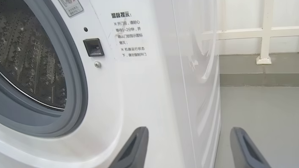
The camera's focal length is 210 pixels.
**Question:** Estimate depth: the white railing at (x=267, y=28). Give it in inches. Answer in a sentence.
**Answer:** The camera sees the white railing at (x=267, y=28) at a depth of 32in.

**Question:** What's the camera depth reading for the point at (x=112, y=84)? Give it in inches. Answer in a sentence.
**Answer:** From the viewpoint of this photo, the point at (x=112, y=84) is 11in away.

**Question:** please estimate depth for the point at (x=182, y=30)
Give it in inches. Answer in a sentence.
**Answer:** The estimated depth of the point at (x=182, y=30) from the camera is 11in.

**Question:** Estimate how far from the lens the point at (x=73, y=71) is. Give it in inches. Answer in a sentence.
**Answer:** The point at (x=73, y=71) appears at a camera distance of 11in.

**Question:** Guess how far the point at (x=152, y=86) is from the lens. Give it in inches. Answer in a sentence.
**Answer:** The distance between the lens and the point at (x=152, y=86) is 9in.

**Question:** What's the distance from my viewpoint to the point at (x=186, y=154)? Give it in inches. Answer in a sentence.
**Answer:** The image puts the point at (x=186, y=154) at a depth of 11in.

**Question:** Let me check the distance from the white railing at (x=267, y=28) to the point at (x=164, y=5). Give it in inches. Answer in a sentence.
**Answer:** Measured point to point, the white railing at (x=267, y=28) and the point at (x=164, y=5) are 31in apart.

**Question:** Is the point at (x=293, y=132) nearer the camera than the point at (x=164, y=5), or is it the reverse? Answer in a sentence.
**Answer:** Of the two, the point at (x=293, y=132) and the point at (x=164, y=5), the one nearest the camera is the point at (x=164, y=5).

